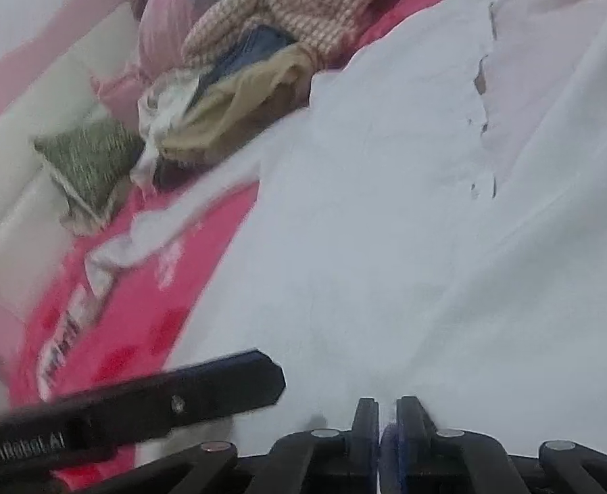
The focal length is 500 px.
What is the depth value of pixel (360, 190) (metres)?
Its depth is about 0.319 metres.
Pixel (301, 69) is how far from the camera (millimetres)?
589 millimetres, roughly.
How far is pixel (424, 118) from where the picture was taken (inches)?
I'd say 12.9 inches.
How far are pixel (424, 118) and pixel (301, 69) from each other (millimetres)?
The distance is about 303 millimetres.
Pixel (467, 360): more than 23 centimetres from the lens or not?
No.
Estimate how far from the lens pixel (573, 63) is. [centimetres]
Looks like 24.2 centimetres.
